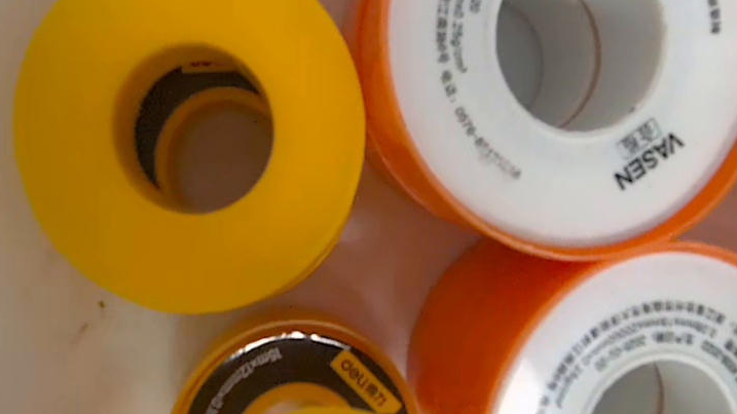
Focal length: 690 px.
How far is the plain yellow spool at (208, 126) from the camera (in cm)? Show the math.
Real size ≈ 5.5 cm
Edge pixels: (13, 126), (362, 126)
Size in pixels = 362 - 13 = 349 px
Distance = focal length × real size / size in pixels = 690 × 5.5 / 349 = 10.9 cm
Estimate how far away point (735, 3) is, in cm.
11.8
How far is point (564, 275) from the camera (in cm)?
11.7
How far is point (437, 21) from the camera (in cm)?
11.4
